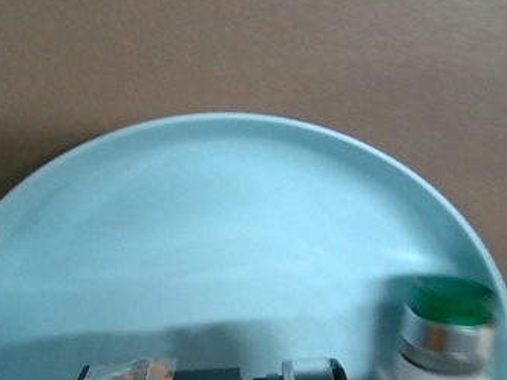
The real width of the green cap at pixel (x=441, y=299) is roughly 0.9 inches.
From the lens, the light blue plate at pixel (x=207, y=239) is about 7.2 inches away.
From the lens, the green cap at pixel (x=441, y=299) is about 6.8 inches away.
